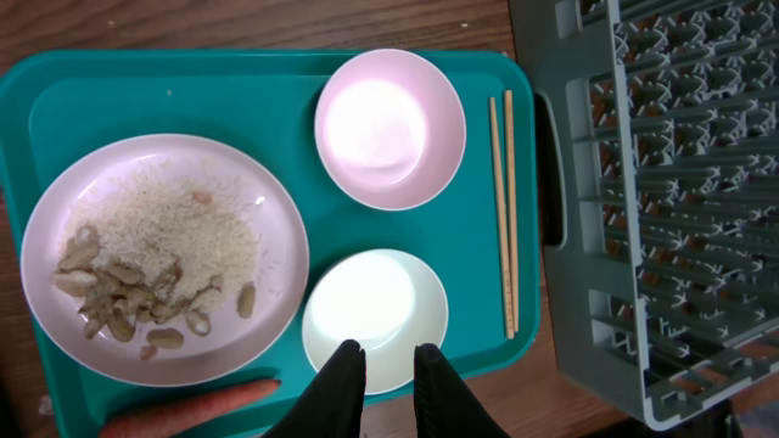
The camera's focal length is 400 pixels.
Operator question: is the white plate at pixel (212, 354) to the gripper's left in this view?
=> Yes
how far till the fingertips are even with the white plate at pixel (212, 354)
Give it in inches.
=> Around 6.3 inches forward.
